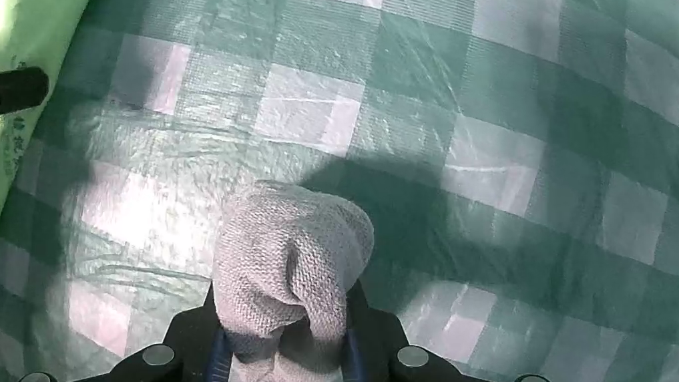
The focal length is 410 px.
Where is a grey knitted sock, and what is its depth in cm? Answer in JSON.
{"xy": [294, 248], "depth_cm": 8.8}
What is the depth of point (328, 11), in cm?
14.3
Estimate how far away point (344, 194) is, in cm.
14.5
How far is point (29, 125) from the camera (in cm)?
17.1
